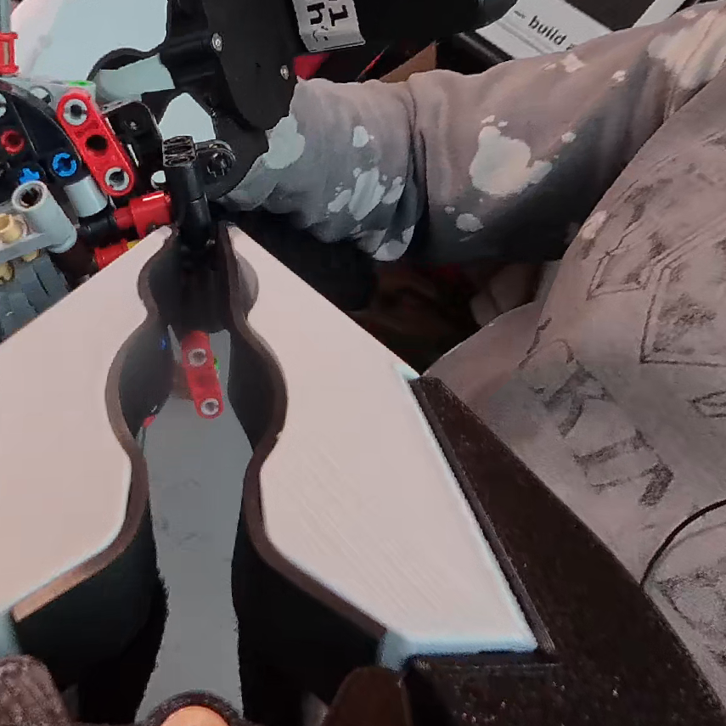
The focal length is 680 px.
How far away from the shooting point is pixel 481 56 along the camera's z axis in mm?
772

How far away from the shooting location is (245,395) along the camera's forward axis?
0.11 m

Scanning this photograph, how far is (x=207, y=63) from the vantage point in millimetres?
212

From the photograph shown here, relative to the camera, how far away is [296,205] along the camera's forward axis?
1.337ft

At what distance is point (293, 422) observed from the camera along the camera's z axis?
8.8cm

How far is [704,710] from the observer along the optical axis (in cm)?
7.0

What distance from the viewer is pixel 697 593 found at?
26.8 centimetres

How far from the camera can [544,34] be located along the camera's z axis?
761 millimetres

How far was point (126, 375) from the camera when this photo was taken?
3.70 inches
